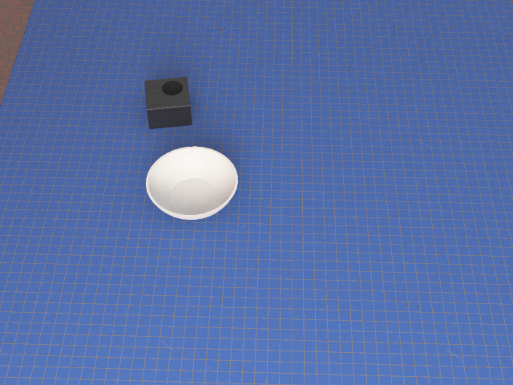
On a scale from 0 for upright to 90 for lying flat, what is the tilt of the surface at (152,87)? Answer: 90°
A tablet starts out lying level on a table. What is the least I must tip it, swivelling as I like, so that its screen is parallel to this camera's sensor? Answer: 39°
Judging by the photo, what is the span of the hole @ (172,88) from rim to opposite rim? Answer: 1.2 inches
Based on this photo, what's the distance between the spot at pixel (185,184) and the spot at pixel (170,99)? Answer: 5.2 inches
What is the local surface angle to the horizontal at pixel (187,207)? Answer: 0°
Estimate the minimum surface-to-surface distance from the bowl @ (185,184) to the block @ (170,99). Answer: 2.9 inches
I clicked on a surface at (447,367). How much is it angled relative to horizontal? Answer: 0°
